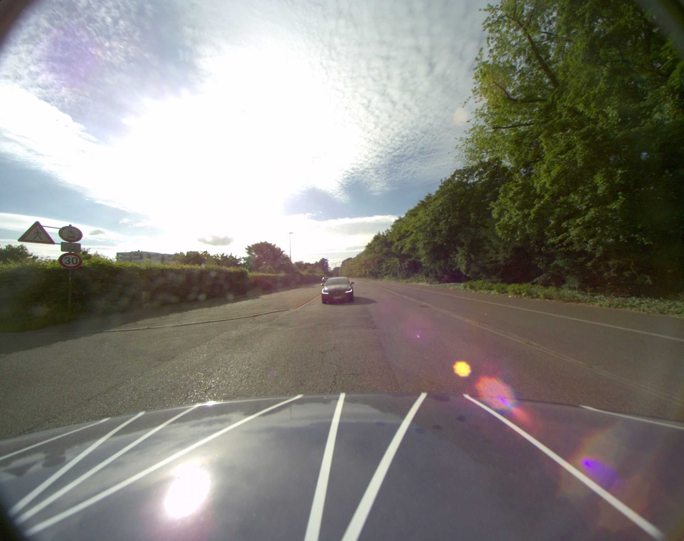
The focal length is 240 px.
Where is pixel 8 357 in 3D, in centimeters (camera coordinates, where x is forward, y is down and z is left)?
(543, 191, 757)

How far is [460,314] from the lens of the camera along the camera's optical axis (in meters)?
10.2

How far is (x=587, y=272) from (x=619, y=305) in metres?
1.49

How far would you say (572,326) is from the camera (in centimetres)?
708

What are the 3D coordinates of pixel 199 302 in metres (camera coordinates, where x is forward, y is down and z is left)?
(15.38, 1.84, 9.19)

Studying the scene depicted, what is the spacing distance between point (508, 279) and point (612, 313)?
8.60 meters

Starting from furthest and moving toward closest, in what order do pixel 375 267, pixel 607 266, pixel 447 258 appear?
pixel 375 267
pixel 447 258
pixel 607 266

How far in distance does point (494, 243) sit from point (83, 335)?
1730 cm

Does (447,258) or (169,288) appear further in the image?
(447,258)

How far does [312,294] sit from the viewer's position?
23.1 meters

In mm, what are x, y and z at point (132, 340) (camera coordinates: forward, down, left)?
(6717, 1873, 5902)

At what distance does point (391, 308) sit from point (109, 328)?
11.5m

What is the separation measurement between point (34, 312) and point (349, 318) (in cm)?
1102

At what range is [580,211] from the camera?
7261 millimetres

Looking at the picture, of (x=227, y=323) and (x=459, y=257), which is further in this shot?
(x=459, y=257)

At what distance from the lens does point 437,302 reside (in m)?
14.7

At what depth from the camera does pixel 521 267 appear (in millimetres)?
16934

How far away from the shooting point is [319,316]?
954 centimetres

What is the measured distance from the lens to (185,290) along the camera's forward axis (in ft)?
46.5

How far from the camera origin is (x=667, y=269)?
8229 millimetres

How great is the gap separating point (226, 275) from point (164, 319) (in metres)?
9.43

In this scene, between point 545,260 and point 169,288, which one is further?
point 545,260

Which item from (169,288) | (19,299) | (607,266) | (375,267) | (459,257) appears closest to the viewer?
(19,299)
